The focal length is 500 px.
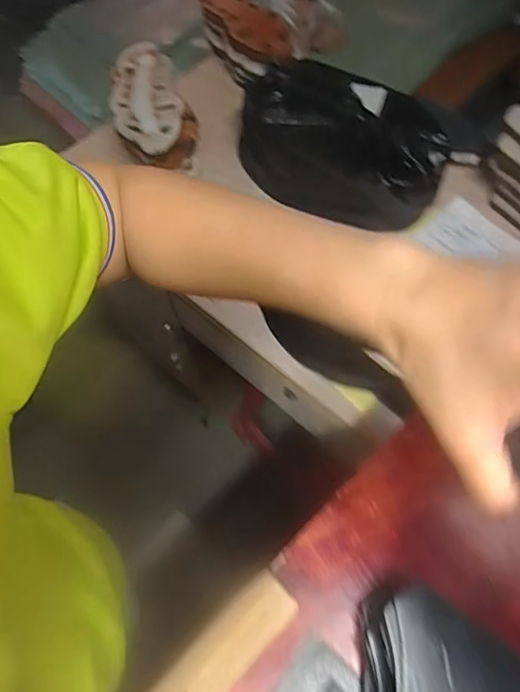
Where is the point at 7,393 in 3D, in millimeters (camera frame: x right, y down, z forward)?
(-116, 21, 230)

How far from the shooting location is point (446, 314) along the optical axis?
0.710 ft

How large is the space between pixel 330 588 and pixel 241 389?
0.994m

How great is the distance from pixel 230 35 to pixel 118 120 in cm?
30.5

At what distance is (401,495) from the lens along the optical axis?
0.407 meters

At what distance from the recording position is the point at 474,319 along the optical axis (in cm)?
21.0

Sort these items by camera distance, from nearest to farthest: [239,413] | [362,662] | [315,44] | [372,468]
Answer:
[362,662]
[372,468]
[315,44]
[239,413]

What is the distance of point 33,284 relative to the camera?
23.2 centimetres

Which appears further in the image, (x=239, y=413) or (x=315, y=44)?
(x=239, y=413)

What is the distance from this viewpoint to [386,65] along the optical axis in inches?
47.08

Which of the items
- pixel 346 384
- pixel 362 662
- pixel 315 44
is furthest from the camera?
pixel 315 44

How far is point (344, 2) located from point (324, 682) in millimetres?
1368

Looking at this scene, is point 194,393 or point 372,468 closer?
point 372,468

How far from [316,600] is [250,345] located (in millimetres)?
369

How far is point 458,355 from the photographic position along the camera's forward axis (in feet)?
0.688

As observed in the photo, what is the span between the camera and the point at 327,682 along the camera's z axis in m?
0.357

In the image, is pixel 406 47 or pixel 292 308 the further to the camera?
pixel 406 47

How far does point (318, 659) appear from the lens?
1.196 feet

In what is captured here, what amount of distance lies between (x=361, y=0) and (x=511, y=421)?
4.398 ft

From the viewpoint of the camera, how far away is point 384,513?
1.320 ft

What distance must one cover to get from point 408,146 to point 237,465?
95.3cm

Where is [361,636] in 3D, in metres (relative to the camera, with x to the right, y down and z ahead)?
(0.067, 0.191, 0.366)

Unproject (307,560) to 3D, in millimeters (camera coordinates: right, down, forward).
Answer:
(34, 155, 394)
